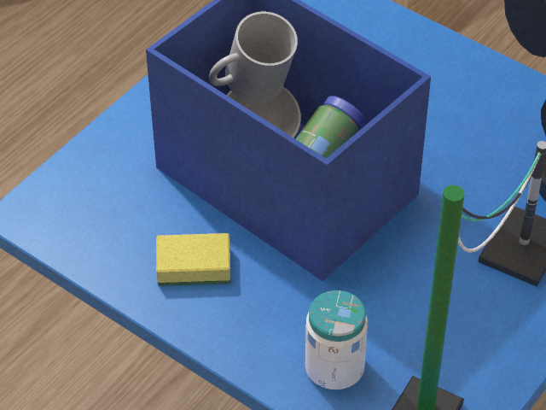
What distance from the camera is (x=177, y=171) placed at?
204.6cm

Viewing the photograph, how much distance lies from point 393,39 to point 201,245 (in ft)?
1.65

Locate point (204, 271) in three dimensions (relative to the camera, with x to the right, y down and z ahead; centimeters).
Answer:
(-8.7, 8.4, 192.4)

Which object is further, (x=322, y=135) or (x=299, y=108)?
(x=299, y=108)

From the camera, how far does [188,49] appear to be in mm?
1978

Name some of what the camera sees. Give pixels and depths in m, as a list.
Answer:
- mug (261, 45): 2.021 m
- sponge (193, 260): 1.932 m

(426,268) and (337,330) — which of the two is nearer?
(337,330)

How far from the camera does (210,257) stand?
6.348 ft

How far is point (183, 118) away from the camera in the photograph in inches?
76.78

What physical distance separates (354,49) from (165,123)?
0.27m

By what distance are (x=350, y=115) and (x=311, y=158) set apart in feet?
0.53

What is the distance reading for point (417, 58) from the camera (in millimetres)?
2223

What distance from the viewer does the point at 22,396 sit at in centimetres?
285.0

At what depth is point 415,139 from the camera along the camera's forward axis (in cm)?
194.4

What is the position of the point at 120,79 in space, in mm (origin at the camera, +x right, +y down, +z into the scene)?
(-343, -284, 3416)

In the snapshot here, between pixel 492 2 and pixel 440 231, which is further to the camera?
pixel 492 2

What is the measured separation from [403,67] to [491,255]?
0.27m

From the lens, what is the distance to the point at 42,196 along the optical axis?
204.6 centimetres
